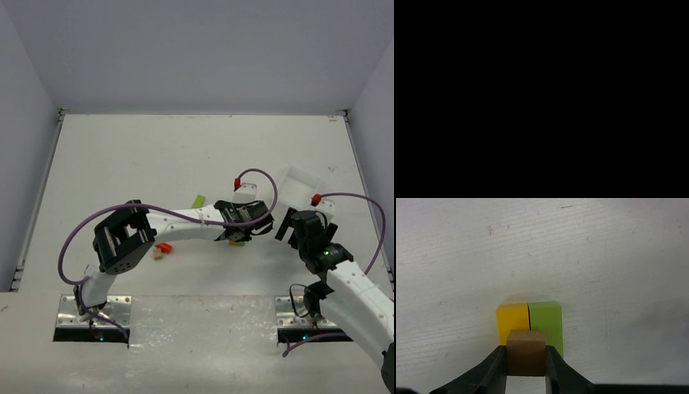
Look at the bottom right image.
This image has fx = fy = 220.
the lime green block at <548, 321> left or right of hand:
right
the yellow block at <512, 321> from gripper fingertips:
3 cm
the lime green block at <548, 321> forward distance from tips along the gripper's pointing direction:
3 cm
